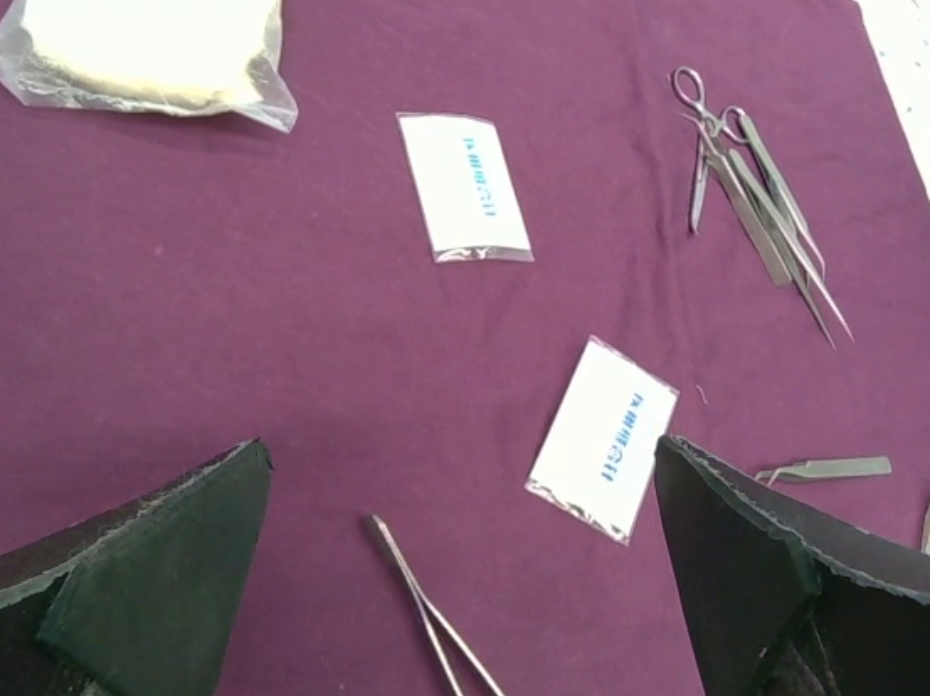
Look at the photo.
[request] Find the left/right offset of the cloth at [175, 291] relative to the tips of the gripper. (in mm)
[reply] left 95 mm
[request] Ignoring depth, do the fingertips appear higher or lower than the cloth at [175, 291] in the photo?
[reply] lower
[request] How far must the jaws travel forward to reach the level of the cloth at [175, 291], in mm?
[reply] 71 mm
